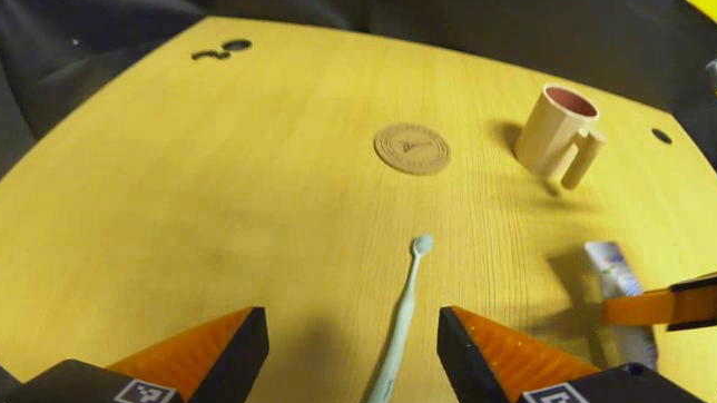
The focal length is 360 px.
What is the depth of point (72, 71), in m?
0.547
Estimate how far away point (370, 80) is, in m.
0.542
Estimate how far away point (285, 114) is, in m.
0.444
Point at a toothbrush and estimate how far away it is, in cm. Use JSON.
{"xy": [403, 317], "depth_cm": 24.1}
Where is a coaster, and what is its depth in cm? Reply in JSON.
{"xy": [411, 148], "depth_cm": 41.5}
